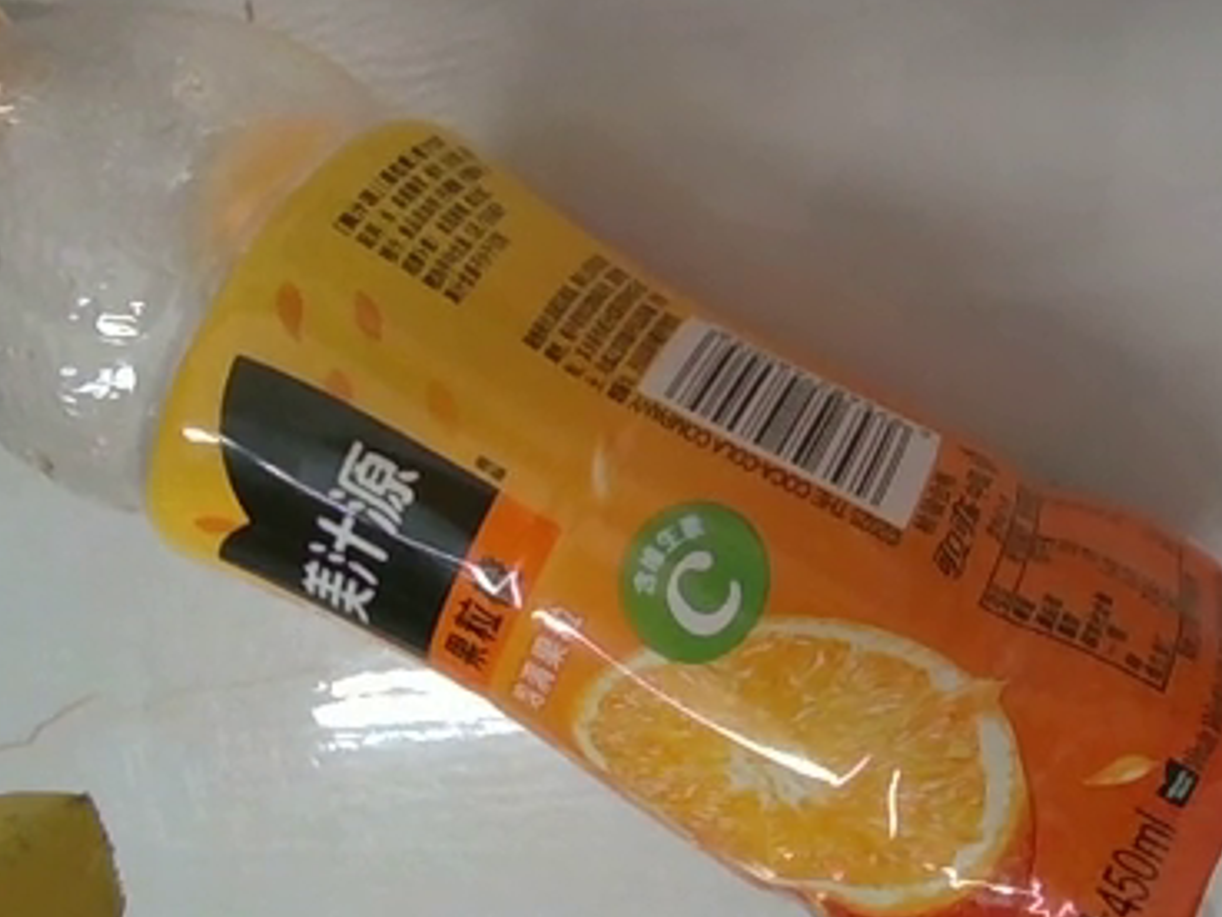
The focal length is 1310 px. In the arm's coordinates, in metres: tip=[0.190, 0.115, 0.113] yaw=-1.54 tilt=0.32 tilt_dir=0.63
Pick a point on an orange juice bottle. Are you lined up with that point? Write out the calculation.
Orange juice bottle: at (679, 599)
Going straight down, the gripper lands at: (830, 640)
Offset right in the picture: about -0.016 m
Offset up in the picture: about 0.003 m
Picture right, in the arm's axes = (cos(yaw), sin(yaw)) = (cos(-1.54), sin(-1.54)) = (0.031, -1.000)
Picture up, in the arm's axes = (-sin(yaw), cos(yaw)) = (1.000, 0.031)
Move = offset right * picture right + offset up * picture up = -0.016 * (0.031, -1.000) + 0.003 * (1.000, 0.031) = (0.003, 0.016) m
Target = tip + move = (0.190, 0.115) + (0.003, 0.016) = (0.193, 0.131) m
Length of the move = sqrt(0.003^2 + 0.016^2) = 0.016 m
Lined up (within 0.02 m)? 0.016 < 0.02, so yes
